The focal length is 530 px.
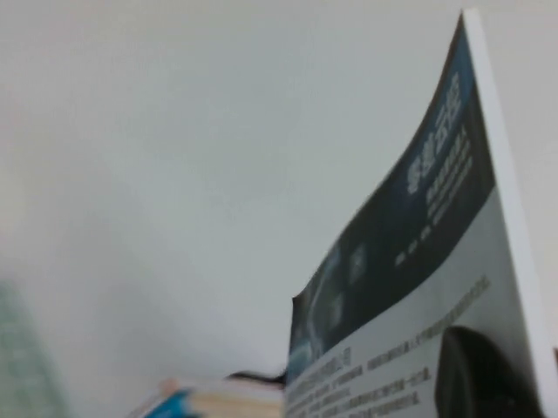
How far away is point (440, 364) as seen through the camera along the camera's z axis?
11.6 centimetres

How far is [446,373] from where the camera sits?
0.11 metres

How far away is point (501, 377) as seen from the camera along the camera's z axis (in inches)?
3.55

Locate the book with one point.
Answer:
(410, 296)
